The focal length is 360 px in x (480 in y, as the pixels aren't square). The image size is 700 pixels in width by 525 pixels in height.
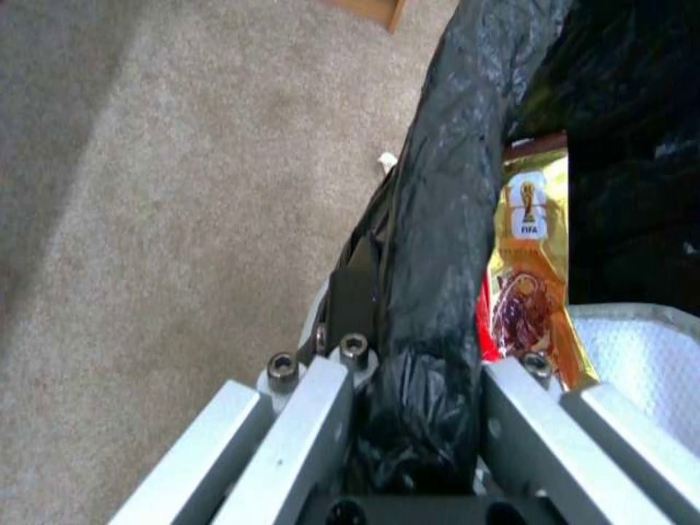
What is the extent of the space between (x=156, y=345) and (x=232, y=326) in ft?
0.297

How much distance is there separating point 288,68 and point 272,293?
323 mm

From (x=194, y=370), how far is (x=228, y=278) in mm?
99

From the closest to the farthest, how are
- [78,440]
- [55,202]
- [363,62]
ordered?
[78,440] → [55,202] → [363,62]

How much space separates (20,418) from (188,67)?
423 mm

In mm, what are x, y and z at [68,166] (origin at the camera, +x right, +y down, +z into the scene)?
(-375, -96, 471)

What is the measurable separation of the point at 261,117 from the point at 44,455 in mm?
433

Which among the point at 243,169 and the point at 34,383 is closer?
the point at 34,383

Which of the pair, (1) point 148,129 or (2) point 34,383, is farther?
(1) point 148,129

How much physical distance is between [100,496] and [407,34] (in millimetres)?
781

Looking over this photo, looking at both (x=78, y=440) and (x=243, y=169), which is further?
(x=243, y=169)

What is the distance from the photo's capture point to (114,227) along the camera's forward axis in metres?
0.464

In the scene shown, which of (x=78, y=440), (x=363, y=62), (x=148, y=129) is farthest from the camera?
(x=363, y=62)

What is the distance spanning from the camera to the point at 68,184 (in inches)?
18.25

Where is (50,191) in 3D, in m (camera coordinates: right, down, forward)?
(-0.385, -0.068, 0.455)

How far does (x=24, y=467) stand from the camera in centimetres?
36.2

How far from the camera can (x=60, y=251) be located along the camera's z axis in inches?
17.17

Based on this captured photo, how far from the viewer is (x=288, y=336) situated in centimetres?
48.6

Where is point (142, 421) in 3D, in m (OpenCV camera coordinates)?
(-0.236, 0.137, 0.405)

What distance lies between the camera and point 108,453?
0.386 metres

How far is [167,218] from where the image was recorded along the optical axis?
489 millimetres

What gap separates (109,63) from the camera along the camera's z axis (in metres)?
0.535

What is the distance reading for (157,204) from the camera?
0.490 m
